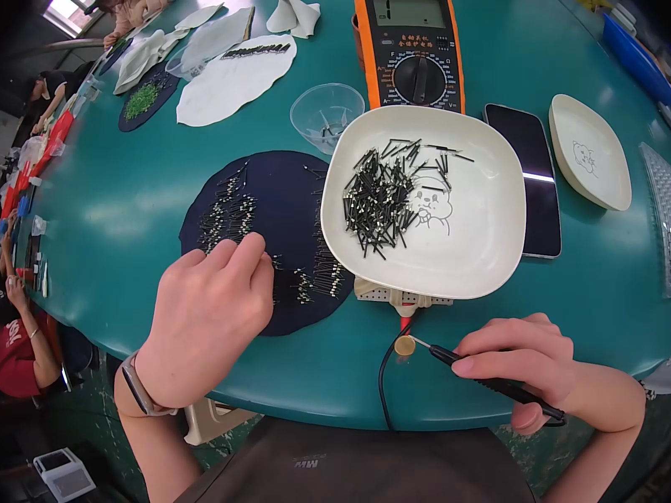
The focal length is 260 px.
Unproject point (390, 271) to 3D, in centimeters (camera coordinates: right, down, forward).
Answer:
(4.0, 1.4, 18.4)

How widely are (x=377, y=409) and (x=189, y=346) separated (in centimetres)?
17.4

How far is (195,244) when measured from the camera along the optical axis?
254mm

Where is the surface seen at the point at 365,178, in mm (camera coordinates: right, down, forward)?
(23, -58, 197)

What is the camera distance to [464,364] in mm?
124

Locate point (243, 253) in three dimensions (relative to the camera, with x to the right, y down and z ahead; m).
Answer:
(-0.063, 0.001, 0.170)

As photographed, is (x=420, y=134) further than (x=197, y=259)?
Yes

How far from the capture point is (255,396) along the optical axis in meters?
0.221

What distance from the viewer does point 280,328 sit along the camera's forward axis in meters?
0.226

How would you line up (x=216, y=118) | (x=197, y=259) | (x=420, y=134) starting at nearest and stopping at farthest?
(x=197, y=259)
(x=420, y=134)
(x=216, y=118)

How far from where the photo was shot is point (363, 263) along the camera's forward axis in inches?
7.37

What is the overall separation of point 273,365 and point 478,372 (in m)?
0.182

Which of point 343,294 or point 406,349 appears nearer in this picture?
point 406,349

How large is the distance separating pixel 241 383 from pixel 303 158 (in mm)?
235

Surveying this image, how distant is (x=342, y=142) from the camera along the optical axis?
0.186 m

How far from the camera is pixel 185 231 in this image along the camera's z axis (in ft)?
0.850

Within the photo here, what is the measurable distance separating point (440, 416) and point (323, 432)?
147 millimetres

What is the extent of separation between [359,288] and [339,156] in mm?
103

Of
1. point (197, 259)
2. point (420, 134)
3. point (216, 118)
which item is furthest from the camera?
point (216, 118)

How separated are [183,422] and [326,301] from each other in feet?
1.859

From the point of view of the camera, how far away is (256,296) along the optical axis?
0.158m

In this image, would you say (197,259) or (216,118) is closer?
(197,259)

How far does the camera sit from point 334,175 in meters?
0.188
